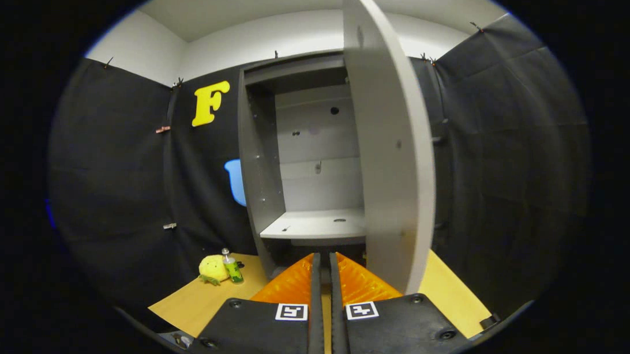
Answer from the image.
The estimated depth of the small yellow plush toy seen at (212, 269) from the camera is 0.620m.
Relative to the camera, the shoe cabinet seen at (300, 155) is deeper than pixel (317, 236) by 0.284m.
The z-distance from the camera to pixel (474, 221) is 0.738m.
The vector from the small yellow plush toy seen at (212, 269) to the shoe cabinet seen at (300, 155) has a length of 0.687m.
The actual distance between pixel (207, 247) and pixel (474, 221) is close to 1.541m.
